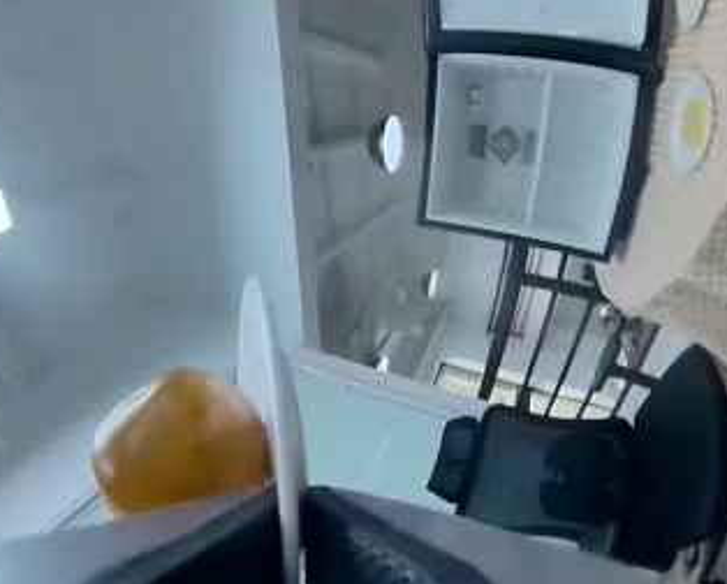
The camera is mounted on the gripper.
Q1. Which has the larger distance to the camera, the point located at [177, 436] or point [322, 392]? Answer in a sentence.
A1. I think point [322, 392].

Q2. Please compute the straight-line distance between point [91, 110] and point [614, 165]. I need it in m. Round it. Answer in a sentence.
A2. I get 3.1 meters.

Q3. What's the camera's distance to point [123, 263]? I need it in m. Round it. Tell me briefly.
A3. Estimated at 2.4 meters.

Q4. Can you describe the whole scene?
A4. The view is turned sideways, with a gripper at the bottom holding a white dish seen edge-on next to a shiny, rounded orange-brown item. To the right are a black chair, a black-edged white container and a beige surface with a white dish holding something yellow. Pale walls and round lamps are visible behind them.

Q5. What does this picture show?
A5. A gripper holds a thin white dish with a rounded orange-brown item beside it, in a room with a black chair, a table and a white rack or bin with black edges.

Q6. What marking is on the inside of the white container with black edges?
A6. A dark, flower-like grid pattern

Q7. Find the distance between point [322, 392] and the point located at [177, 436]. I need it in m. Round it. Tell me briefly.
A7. About 2.0 meters, straight-line.

